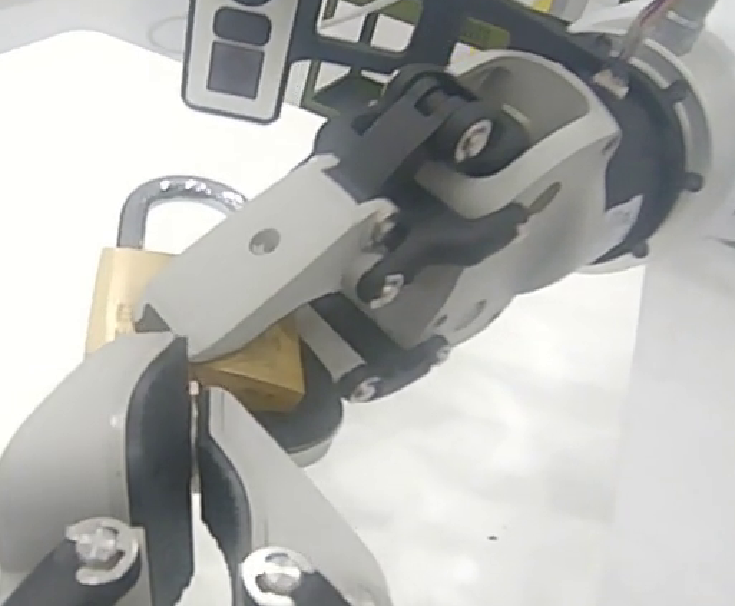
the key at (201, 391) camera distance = 0.13 m
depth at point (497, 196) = 0.16 m
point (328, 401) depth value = 0.16 m
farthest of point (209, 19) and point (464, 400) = point (464, 400)
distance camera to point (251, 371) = 0.14 m
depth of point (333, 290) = 0.15 m
